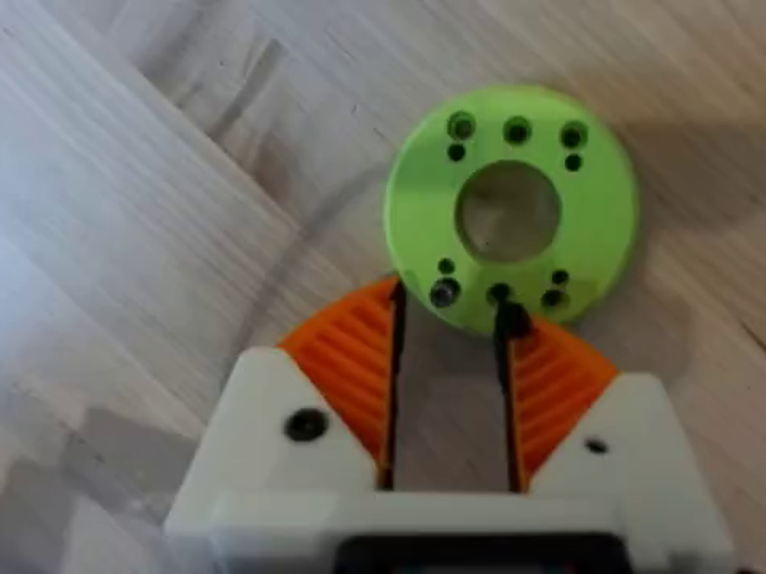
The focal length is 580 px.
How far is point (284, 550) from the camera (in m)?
0.106
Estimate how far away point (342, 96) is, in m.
0.219
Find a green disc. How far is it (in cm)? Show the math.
Location: (509, 125)
Edge pixels: (384, 225), (634, 189)
Span in pixels = √((634 - 384)² + (225 - 189)²) = 253 px
Physical span ≈ 8.7 cm
Distance from the camera = focal length × physical span / span in pixels = 580 × 8.7 / 253 = 19.9 cm
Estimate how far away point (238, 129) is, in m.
0.225
